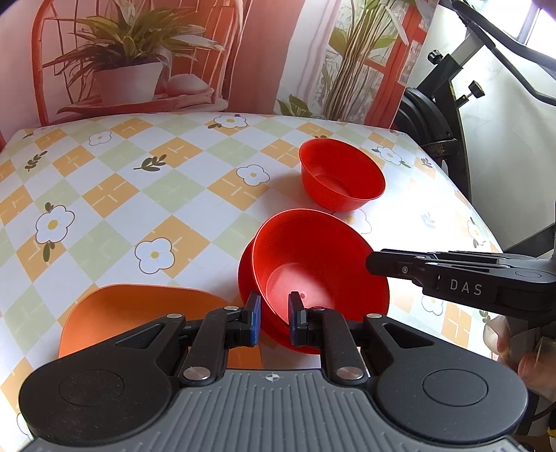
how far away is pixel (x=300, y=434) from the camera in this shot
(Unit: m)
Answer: approx. 0.040 meters
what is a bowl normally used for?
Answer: holding food
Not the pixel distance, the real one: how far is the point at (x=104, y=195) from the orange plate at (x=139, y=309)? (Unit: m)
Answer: approx. 0.165 meters
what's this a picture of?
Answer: a black gripper reaching toward red bowls on a table with a flowered, checkered cloth.
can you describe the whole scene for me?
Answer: a table covered in a checkered cloth with white flowers holds several red bowls and an orange dish. a black gripper is in the foreground, and a hand is partly visible at the right edge. behind the table there's a pinkish wall with pictures of plants and a chair on it.
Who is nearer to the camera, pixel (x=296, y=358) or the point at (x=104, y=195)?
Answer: pixel (x=296, y=358)
